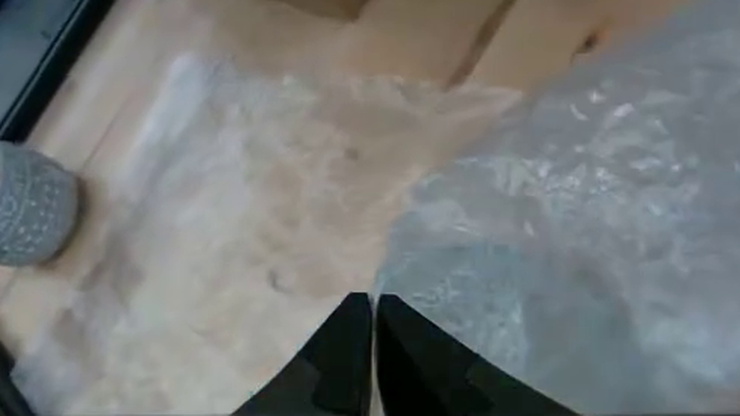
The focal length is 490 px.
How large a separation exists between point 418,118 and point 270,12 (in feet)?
0.541

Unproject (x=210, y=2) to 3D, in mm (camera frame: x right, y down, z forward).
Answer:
(-138, -177, 418)

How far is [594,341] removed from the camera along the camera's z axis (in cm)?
21.7

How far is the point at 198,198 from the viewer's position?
0.359m

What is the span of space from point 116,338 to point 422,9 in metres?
0.322

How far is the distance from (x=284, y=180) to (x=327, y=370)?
0.275 meters

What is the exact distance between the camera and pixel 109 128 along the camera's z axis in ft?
1.390

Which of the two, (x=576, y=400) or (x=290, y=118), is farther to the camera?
(x=290, y=118)

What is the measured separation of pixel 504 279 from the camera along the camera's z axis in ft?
0.749

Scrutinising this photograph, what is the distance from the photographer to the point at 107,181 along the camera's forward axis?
0.404 meters

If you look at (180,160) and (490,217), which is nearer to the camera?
(490,217)

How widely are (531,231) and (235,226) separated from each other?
0.651 ft

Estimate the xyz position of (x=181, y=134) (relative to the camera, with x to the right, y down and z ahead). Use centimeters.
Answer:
(-15.2, -5.9, 38.6)

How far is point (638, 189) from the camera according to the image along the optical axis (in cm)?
23.0

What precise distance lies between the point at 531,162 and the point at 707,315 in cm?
9.8

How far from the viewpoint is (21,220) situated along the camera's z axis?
14.43 inches

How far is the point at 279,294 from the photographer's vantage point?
310mm

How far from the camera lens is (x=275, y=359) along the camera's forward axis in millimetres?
297

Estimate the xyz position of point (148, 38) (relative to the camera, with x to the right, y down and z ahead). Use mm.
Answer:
(-203, -155, 437)

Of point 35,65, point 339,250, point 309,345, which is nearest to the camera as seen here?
point 309,345

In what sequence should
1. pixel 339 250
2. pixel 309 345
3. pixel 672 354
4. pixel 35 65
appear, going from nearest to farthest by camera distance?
1. pixel 309 345
2. pixel 672 354
3. pixel 339 250
4. pixel 35 65

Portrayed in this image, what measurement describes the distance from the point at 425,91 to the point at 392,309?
240 millimetres

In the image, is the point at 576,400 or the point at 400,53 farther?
the point at 400,53
